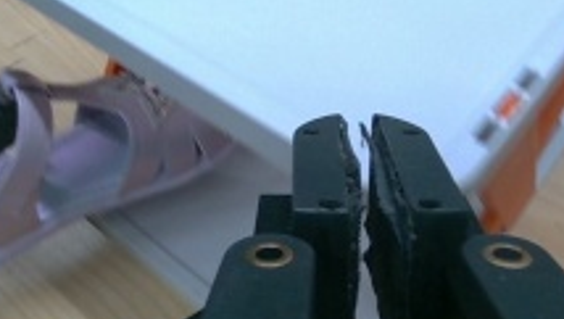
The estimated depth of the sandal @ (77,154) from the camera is 28.3 cm.
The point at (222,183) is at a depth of 34.9 cm.
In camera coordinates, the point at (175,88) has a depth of 17.1 cm.
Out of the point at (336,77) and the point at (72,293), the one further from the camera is the point at (72,293).
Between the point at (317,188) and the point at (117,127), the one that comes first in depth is the point at (317,188).
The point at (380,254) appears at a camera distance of 8.9 cm.
